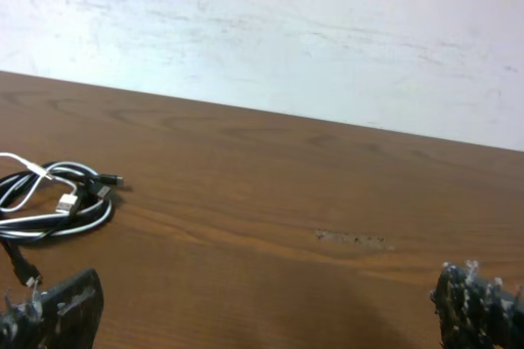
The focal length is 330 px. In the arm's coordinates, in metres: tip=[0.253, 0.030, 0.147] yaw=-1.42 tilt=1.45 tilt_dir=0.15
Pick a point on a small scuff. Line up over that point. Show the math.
Small scuff: at (353, 238)
Spot straight below the gripper: below the image
Gap right in the image ≈ 0.102 m
Gap up in the image ≈ 0.202 m
Image right, in the arm's axes = (cos(yaw), sin(yaw)) = (cos(-1.42), sin(-1.42)) = (0.150, -0.989)
Image up, in the arm's axes = (-sin(yaw), cos(yaw)) = (0.989, 0.150)
Move = gap right * image right + gap up * image up = 0.102 * (0.150, -0.989) + 0.202 * (0.989, 0.150) = (0.215, -0.071) m
Goal = tip + move = (0.253, 0.030) + (0.215, -0.071) = (0.468, -0.041) m
Distance to move = sqrt(0.215^2 + (-0.071)^2) = 0.226 m
Already lined up (within 0.02 m)? 0.226 >= 0.02, so no
